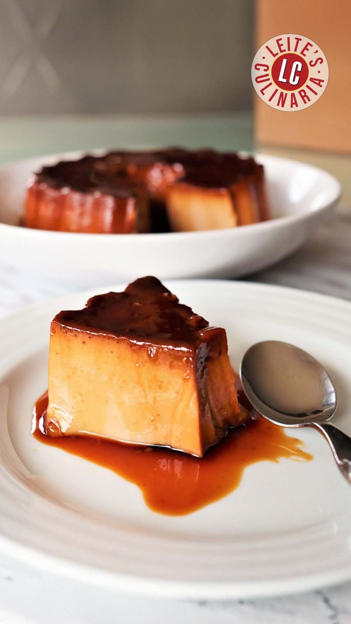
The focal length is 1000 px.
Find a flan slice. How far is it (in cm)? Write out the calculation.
Position in the image: (141, 372)
Endpoints: (51, 348), (237, 397)
Apparent size = sqrt((237 - 51)^2 + (397 - 348)^2) = 192 px
Physical size ≈ 9.8 cm
Distance from the camera = focal length * physical size / apparent size = 1000 * 9.8 / 192 = 51.0 cm
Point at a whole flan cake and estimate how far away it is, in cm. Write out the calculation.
Position in the image: (147, 193)
Endpoints: (25, 198), (263, 187)
Apparent size = sqrt((263 - 25)^2 + (198 - 187)^2) = 238 px
Physical size ≈ 17.8 cm
Distance from the camera = focal length * physical size / apparent size = 1000 * 17.8 / 238 = 74.8 cm
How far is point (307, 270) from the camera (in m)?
0.729
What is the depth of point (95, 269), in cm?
65.6
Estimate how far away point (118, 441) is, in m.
0.513
